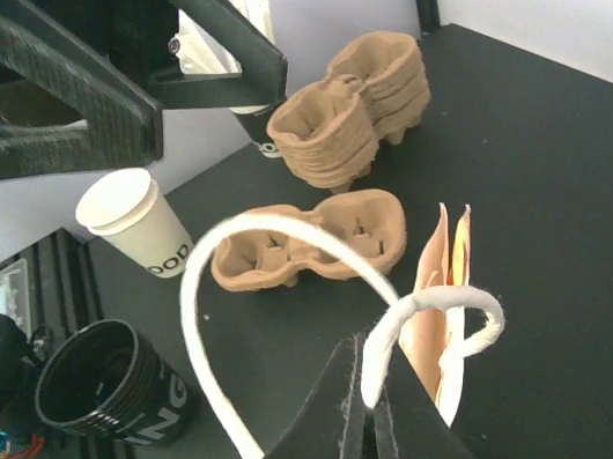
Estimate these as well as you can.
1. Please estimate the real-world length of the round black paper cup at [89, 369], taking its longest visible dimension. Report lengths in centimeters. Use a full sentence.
In real life, the round black paper cup at [89, 369] is about 12.5 centimeters long.
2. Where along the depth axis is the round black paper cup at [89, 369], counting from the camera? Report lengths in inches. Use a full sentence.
In this image, the depth of the round black paper cup at [89, 369] is roughly 16.0 inches.
